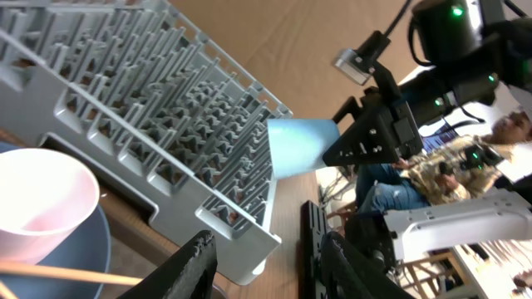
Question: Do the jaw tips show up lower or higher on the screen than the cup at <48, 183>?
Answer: Lower.

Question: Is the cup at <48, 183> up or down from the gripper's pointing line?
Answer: Down.

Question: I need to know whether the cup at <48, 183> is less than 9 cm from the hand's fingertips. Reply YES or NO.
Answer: NO.

